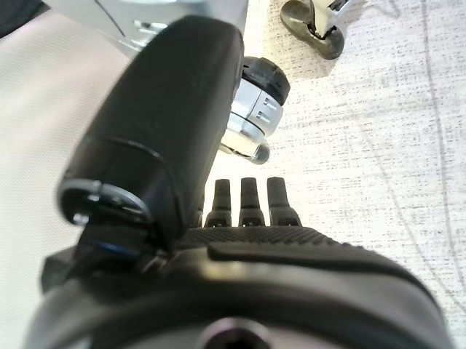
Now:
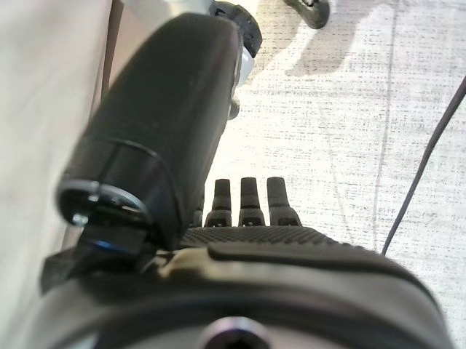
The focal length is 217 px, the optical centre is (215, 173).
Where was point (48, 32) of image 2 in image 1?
[89, 123]
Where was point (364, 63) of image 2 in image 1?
[398, 77]
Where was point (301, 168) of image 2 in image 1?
[354, 198]
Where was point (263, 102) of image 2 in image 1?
[296, 136]
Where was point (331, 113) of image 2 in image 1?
[374, 134]
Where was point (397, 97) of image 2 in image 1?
[445, 105]
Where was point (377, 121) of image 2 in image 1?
[430, 135]
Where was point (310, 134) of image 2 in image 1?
[355, 160]
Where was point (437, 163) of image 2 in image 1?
out of view
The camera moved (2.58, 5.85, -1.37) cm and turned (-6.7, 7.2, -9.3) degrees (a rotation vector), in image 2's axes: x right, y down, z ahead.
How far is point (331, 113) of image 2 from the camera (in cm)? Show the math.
In image 1: (374, 134)
Lens distortion: small
Without the rotation = (374, 134) rotated by (6.7, -7.2, 9.3) degrees = (344, 134)
Disparity in y = 134 - 113 = 21 px
Pixels from centre = 134 - 173 = -39 px
Depth = (focal length × move down - pixels from centre × move ahead) / disparity = (217 × 5.85 - (-39) × (-1.37)) / 21 = (1269.45 - 53.43) / 21 = 1216.02 / 21 = 57.9 cm
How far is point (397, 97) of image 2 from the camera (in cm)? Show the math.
In image 1: (445, 105)
Lens distortion: small
Without the rotation = (445, 105) rotated by (6.7, -7.2, 9.3) degrees = (408, 119)
Disparity in y = 119 - 97 = 22 px
Pixels from centre = 119 - 173 = -54 px
Depth = (focal length × move down - pixels from centre × move ahead) / disparity = (217 × 5.85 - (-54) × (-1.37)) / 22 = (1269.45 - 73.98) / 22 = 1195.47 / 22 = 54.3 cm
